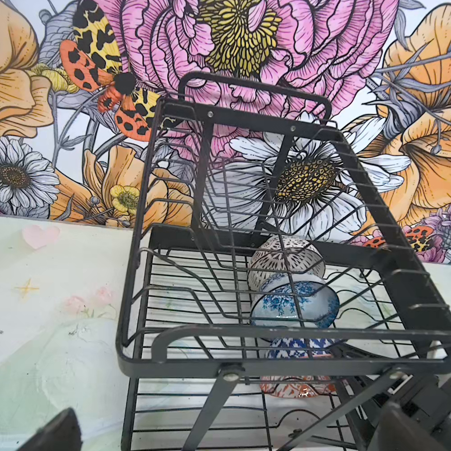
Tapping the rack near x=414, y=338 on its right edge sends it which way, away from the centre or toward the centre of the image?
toward the centre

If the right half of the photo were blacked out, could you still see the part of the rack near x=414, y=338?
no

